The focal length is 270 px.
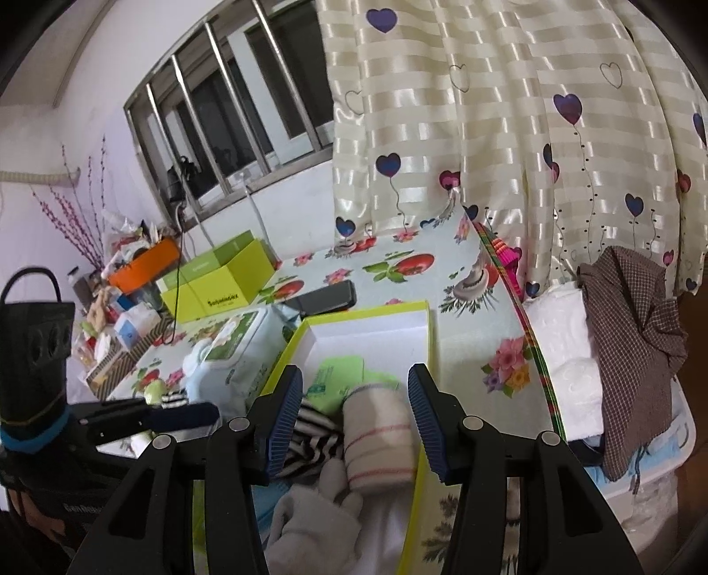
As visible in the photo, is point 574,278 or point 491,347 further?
point 574,278

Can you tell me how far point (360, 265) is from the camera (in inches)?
19.67

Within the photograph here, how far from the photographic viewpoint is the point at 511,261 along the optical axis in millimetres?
489

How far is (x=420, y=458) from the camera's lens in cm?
14.2

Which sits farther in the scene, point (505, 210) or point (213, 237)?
point (213, 237)

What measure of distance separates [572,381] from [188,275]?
29.26 inches

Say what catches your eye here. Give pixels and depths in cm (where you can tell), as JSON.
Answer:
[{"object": "cream rolled sock", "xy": [381, 438], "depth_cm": 14.8}, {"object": "checked cloth", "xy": [637, 345]}, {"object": "striped ball", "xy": [310, 438], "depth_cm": 16.5}]

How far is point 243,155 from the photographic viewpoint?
65.7 centimetres

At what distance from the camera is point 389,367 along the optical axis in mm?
262

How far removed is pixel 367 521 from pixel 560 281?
2.051 ft

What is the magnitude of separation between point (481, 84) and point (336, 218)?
40.0 cm

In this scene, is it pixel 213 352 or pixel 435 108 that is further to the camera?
pixel 435 108

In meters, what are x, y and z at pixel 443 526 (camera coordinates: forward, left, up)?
(0.123, -0.058, -0.145)

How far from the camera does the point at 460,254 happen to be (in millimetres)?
365

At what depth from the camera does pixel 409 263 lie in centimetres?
43.7

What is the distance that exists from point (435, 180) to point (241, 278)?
424 millimetres

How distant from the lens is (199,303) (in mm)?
552

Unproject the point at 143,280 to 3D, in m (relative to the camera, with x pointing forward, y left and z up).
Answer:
(0.621, 0.614, 0.060)
